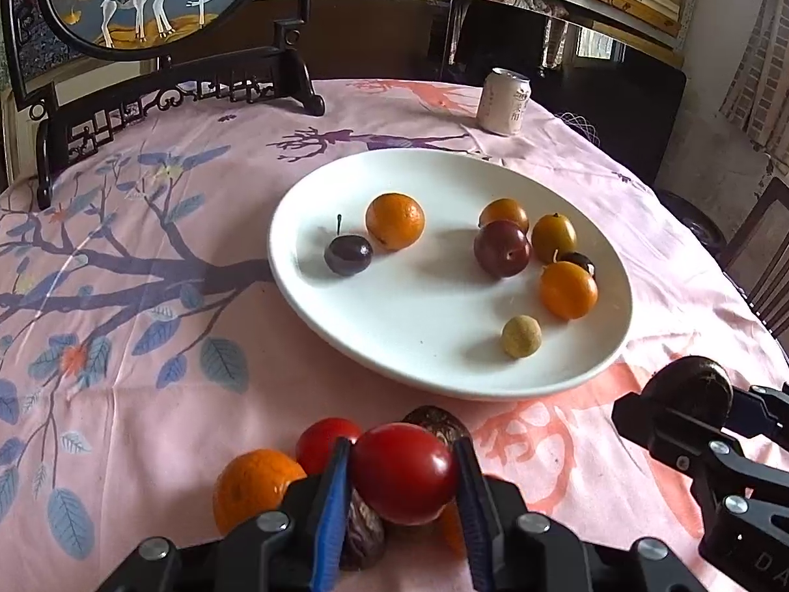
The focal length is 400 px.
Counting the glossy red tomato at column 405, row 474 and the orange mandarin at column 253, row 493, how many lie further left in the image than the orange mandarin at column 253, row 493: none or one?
none
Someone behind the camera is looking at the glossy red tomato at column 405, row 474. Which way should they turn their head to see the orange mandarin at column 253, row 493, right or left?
left
